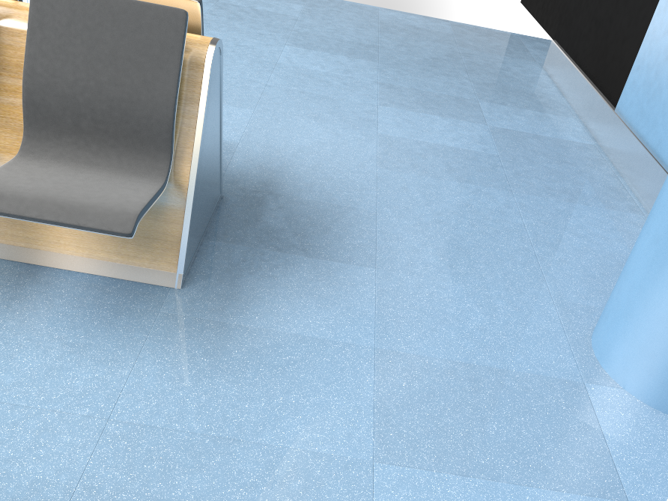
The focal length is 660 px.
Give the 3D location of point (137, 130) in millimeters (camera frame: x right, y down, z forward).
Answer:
(-648, -395, 2197)

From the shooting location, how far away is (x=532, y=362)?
2.34 metres

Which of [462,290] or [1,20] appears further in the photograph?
[462,290]

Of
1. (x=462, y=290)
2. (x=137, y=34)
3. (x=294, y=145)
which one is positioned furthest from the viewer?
(x=294, y=145)

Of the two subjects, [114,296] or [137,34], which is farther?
[114,296]

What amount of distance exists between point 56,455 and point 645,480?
65.2 inches

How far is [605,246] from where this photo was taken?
3192 mm

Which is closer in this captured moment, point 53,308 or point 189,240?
point 53,308

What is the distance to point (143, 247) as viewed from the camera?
2.33 metres

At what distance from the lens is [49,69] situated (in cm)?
214

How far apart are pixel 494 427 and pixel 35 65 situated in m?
1.84

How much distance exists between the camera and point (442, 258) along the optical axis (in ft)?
9.31

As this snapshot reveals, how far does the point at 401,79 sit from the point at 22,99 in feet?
10.7

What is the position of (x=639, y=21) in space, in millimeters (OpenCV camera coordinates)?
(2312, -1732, 4990)

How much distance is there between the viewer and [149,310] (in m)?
2.24

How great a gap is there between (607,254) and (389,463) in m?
1.80

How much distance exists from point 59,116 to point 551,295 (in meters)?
1.98

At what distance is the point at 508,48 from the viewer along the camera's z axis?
20.9ft

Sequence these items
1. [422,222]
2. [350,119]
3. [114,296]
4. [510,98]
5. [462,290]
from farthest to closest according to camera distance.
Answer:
1. [510,98]
2. [350,119]
3. [422,222]
4. [462,290]
5. [114,296]

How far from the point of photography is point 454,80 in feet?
16.8

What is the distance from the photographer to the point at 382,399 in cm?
206

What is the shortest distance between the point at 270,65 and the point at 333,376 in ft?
10.2

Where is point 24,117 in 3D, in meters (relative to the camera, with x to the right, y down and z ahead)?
(-1.02, -0.44, 2.20)
